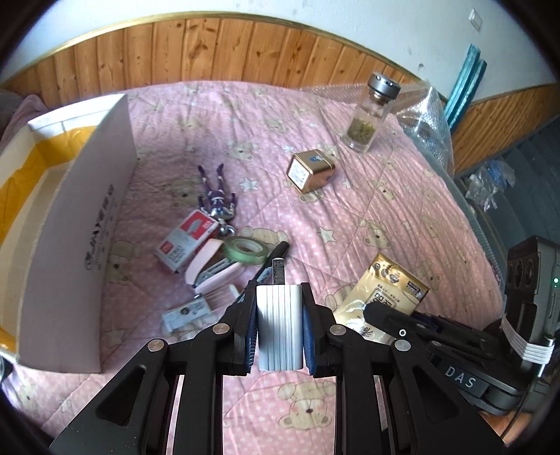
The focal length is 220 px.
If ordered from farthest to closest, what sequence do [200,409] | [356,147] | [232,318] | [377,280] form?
[356,147] > [377,280] > [232,318] > [200,409]

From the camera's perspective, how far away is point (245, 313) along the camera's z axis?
8.7 centimetres

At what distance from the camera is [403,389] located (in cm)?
4.4

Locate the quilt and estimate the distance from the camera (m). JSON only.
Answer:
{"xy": [368, 217], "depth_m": 0.325}

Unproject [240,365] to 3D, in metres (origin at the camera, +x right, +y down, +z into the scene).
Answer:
(-0.013, 0.046, 0.064)

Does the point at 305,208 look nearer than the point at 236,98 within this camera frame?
Yes

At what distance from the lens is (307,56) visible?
0.478m

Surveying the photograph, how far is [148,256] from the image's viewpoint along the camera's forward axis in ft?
0.688

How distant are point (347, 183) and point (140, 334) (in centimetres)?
36.6

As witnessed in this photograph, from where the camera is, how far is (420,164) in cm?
50.8

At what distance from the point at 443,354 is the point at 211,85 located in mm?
659

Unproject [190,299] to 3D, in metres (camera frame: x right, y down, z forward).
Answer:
(-0.088, 0.067, 0.199)

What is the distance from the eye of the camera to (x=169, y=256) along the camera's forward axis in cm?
20.2

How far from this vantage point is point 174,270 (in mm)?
196

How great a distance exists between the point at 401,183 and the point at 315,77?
0.430 m

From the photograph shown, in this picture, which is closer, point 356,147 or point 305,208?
point 305,208

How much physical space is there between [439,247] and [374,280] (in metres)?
0.300

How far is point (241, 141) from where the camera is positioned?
35.8 cm
